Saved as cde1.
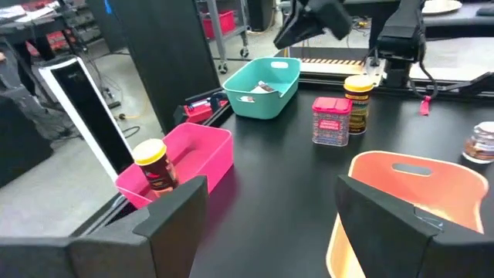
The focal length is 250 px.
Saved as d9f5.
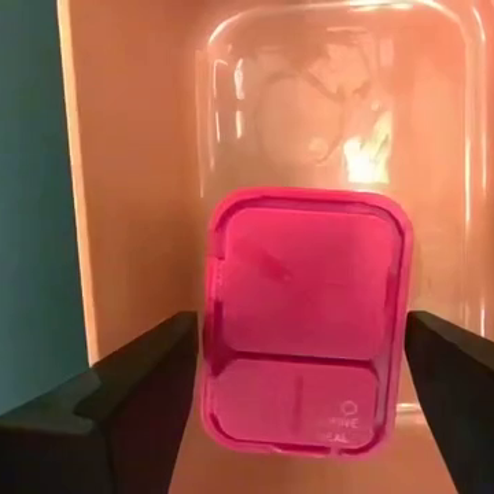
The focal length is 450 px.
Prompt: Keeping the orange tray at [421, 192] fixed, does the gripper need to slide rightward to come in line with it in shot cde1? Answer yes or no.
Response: yes

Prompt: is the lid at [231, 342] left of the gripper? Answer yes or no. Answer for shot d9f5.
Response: yes

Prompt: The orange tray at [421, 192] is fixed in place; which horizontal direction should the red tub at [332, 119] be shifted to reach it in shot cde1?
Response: right

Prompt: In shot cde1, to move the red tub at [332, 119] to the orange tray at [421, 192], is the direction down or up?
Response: down

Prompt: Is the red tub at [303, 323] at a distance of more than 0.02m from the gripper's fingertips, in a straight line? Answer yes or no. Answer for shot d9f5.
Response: no

